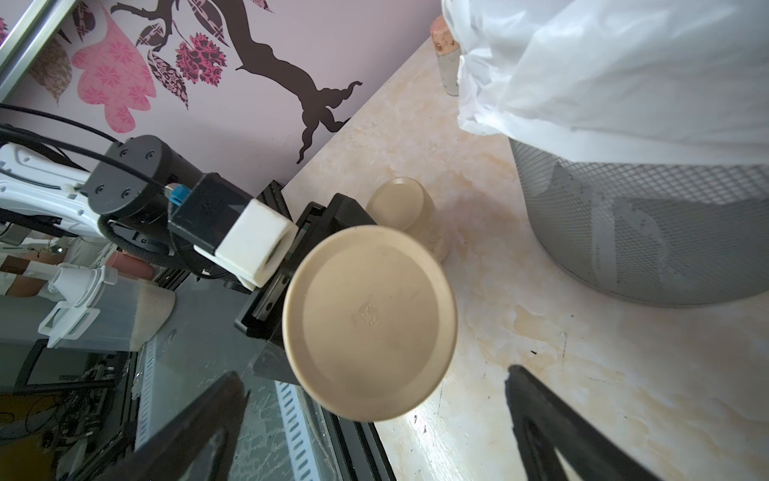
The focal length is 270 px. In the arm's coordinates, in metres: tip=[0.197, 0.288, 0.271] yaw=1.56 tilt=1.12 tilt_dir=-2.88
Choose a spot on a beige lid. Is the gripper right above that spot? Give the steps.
Beige lid: pixel (369, 309)
Spot straight below the gripper: (410, 393)
Gap right in the image ≈ -0.011 m
Gap up in the image ≈ 0.032 m
Image right, in the arm's axes = (cos(yaw), sin(yaw)) = (cos(1.56), sin(1.56)) = (0.011, 1.000)
Image up, in the arm's axes = (-sin(yaw), cos(yaw)) = (-1.000, 0.011)
Move = gap right × image right + gap up × image up = -0.011 × (0.011, 1.000) + 0.032 × (-1.000, 0.011) = (-0.032, -0.011) m
Goal = tip + move = (0.197, 0.288) + (-0.032, -0.011) = (0.165, 0.277) m
Distance to move = √((-0.032)² + (-0.011)²) = 0.034 m
Lined up (within 0.02 m)? 0.034 ≥ 0.02, so no
